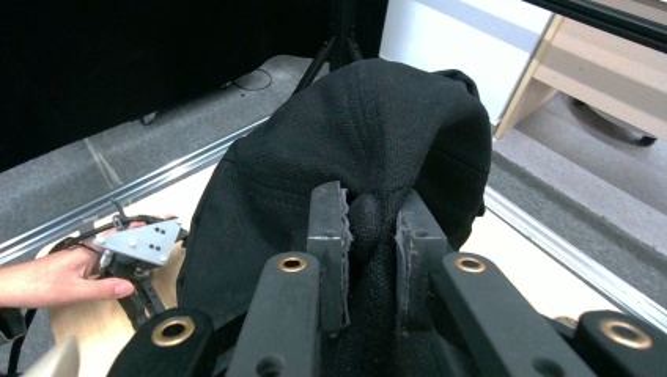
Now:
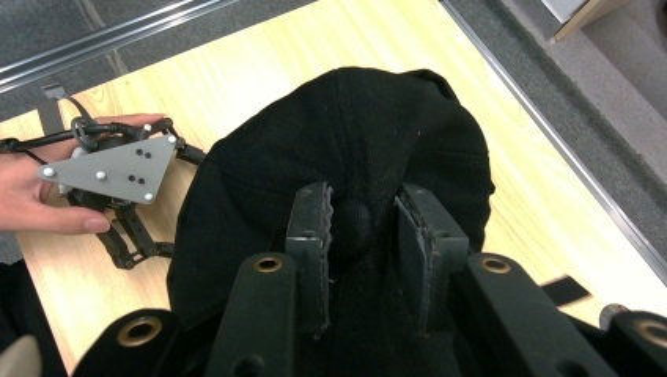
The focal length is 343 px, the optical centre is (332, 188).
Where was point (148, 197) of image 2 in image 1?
[162, 258]
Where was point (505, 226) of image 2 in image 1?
hidden
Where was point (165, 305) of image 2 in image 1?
hidden
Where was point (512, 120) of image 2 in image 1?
hidden
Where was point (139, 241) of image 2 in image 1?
[153, 306]
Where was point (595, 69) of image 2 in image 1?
[537, 155]
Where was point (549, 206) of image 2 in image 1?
[482, 242]
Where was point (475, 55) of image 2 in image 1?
hidden
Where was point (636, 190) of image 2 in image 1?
[612, 248]
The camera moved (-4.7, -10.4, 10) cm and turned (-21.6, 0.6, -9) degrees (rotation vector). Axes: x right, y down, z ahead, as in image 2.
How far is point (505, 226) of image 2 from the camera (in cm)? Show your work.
Same point in image 1: hidden, so can't triangulate
Estimated depth ≈ 40.6 cm
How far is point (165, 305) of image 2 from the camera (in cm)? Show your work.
Same point in image 1: hidden, so can't triangulate
Estimated depth ≈ 34.2 cm
